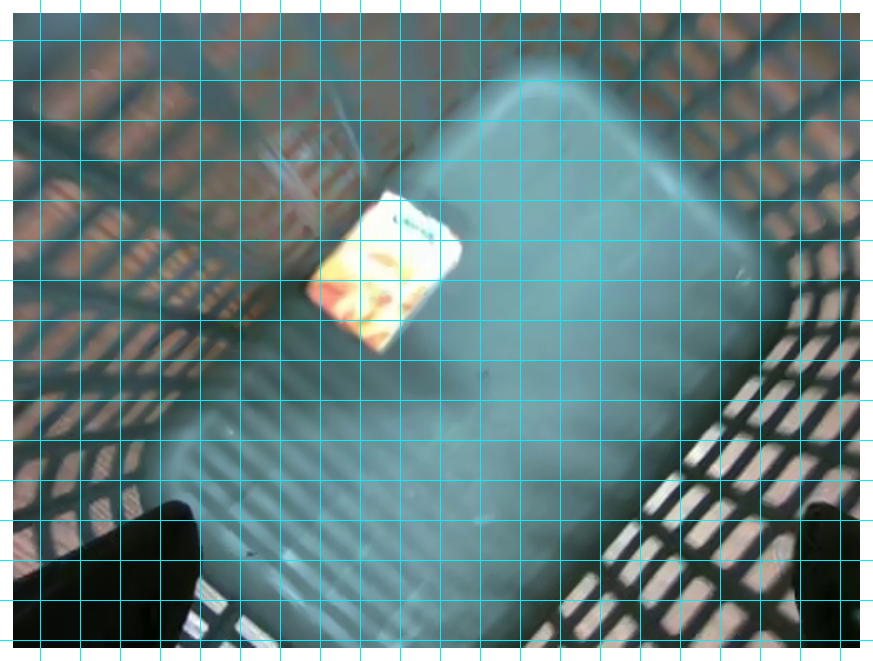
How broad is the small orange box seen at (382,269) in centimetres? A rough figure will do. 8 cm
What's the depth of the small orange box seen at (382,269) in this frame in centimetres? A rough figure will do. 31 cm
